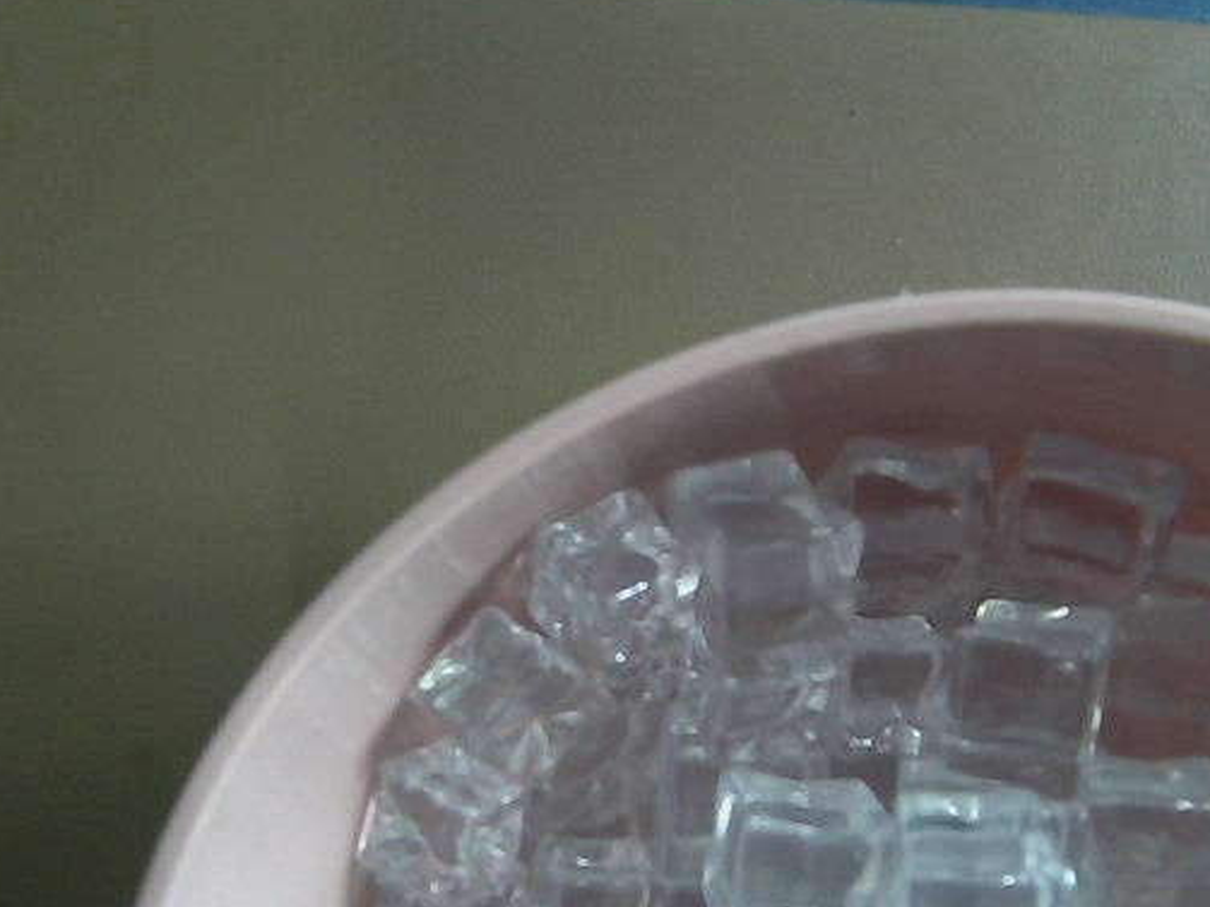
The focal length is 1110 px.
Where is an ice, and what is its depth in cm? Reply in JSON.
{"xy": [920, 501], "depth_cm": 16.8}
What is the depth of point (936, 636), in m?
0.167
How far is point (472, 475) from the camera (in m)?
0.115
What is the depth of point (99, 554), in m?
0.213
